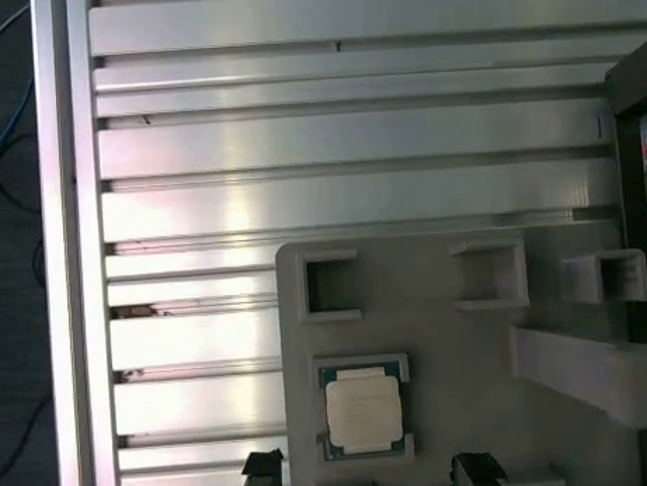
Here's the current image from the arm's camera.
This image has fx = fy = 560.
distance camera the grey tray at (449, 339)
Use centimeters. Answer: around 33.9 centimetres
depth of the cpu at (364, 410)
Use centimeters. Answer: around 32.1 centimetres
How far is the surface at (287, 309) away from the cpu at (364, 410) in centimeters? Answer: around 7.6 centimetres
